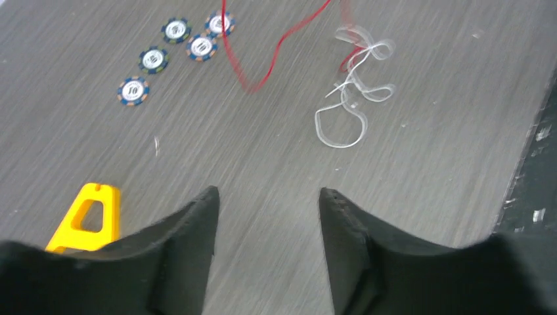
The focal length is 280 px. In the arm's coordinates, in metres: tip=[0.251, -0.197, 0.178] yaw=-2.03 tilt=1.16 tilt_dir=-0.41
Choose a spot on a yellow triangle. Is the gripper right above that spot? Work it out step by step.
Yellow triangle: at (70, 237)
Where the gripper would land: (288, 218)
Error right in the image ≈ -0.232 m
Error up in the image ≈ -0.022 m
Image right, in the arm's axes = (cos(yaw), sin(yaw)) = (cos(-2.03), sin(-2.03)) = (-0.443, -0.896)
Image up, in the arm's axes = (-sin(yaw), cos(yaw)) = (0.896, -0.443)
Move = error right × image right + error up × image up = -0.232 × (-0.443, -0.896) + (-0.022) × (0.896, -0.443) = (0.083, 0.218) m
New position = tip + move = (0.251, -0.197) + (0.083, 0.218) = (0.334, 0.021) m
Length of the move = √(0.083² + 0.218²) = 0.233 m
Lined up (within 0.02 m)? 0.233 ≥ 0.02, so no
